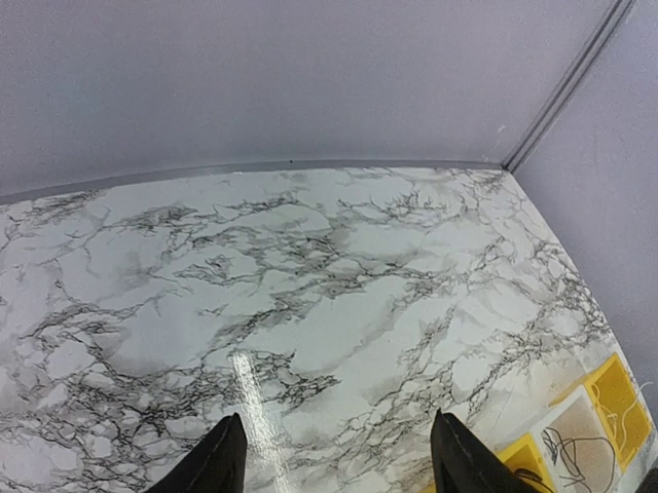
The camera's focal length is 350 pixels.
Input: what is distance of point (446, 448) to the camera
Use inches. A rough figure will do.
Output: about 3 in
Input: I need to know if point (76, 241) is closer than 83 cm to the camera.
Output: yes
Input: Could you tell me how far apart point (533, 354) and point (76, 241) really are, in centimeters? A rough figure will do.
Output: about 64 cm
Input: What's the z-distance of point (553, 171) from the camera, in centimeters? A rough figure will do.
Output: about 66 cm
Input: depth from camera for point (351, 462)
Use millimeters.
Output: about 302 mm
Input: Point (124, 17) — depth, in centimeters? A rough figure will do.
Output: about 27 cm
